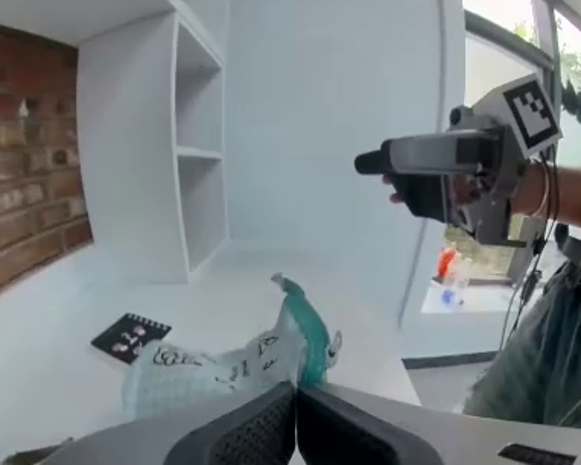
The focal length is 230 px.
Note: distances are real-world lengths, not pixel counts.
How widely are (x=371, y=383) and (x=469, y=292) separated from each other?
136.4 cm

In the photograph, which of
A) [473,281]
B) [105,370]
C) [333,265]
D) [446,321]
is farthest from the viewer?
[473,281]

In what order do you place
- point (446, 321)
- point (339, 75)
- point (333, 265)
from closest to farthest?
point (333, 265), point (339, 75), point (446, 321)

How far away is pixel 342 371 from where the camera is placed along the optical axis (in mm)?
244

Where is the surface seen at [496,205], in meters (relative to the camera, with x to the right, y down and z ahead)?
(0.190, -0.032, 0.174)

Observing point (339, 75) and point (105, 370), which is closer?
point (105, 370)

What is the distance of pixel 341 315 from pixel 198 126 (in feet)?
2.007

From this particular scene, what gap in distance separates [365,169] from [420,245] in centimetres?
82.5

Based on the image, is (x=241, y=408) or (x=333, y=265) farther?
(x=333, y=265)

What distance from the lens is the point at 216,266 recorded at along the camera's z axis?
20.54 inches

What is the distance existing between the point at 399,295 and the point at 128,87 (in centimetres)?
111.7

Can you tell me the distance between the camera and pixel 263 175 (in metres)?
0.801

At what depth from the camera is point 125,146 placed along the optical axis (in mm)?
369

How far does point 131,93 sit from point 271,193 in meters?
0.532

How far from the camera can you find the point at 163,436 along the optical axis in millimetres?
48

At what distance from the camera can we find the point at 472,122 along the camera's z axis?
17.5cm

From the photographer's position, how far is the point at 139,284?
41.8cm

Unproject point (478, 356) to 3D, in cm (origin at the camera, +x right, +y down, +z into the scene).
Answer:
(117.2, 71.9, 105.1)

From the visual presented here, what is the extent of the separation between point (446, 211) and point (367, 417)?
0.237 meters

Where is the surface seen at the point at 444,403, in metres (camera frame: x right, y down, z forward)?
(0.808, 0.849, 0.847)

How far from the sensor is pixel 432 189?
0.227m

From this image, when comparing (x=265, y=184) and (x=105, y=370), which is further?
(x=265, y=184)

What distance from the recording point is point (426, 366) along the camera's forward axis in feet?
3.457
